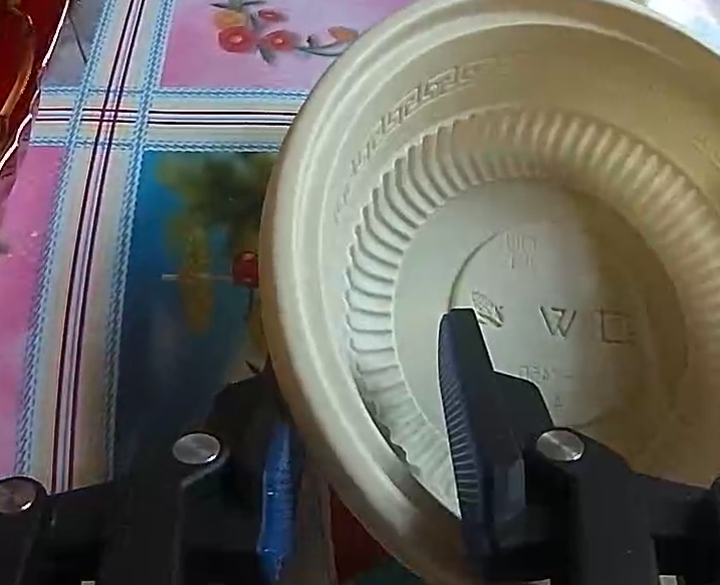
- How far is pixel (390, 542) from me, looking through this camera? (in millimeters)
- 86 millimetres.
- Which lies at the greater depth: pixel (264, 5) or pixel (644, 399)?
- Pixel (264, 5).
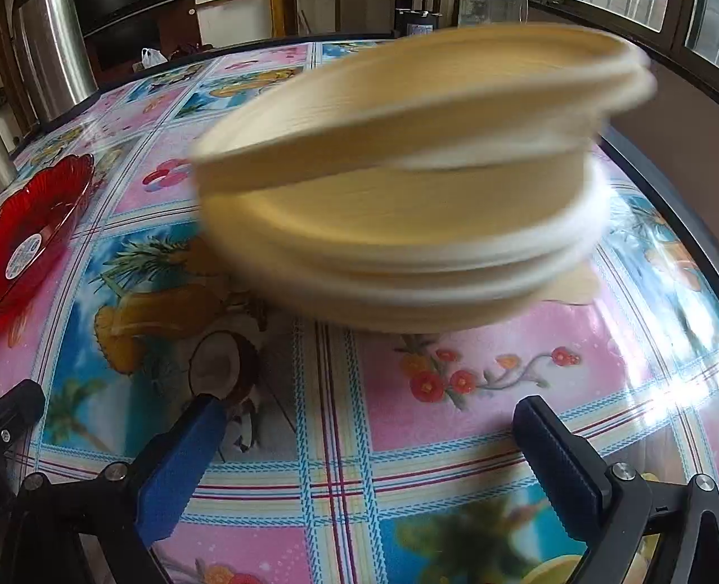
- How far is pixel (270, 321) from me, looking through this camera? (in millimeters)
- 134 millimetres.
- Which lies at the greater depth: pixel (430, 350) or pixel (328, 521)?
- Pixel (430, 350).
